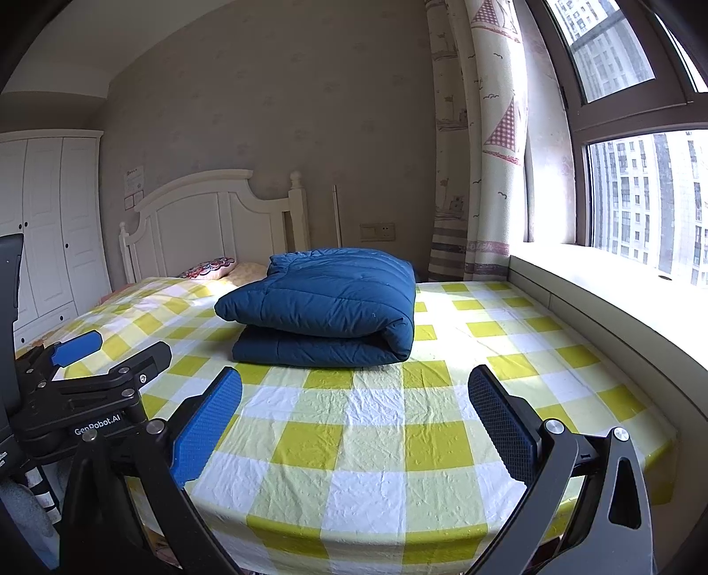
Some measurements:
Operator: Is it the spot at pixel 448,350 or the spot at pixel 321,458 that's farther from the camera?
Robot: As for the spot at pixel 448,350 and the spot at pixel 321,458, the farther away is the spot at pixel 448,350.
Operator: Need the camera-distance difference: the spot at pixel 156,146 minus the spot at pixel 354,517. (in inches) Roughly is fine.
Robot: Relative to the spot at pixel 354,517, the spot at pixel 156,146 is further back by 46 inches.
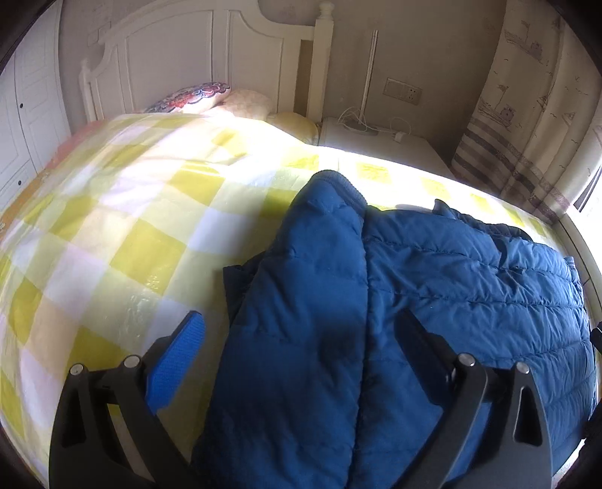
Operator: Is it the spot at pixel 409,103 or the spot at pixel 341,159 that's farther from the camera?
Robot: As for the spot at pixel 409,103 and the spot at pixel 341,159, the farther away is the spot at pixel 409,103.
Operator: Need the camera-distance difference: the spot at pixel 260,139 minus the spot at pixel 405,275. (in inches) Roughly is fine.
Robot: Relative to the spot at pixel 405,275, the spot at pixel 260,139 is further back by 8 inches.
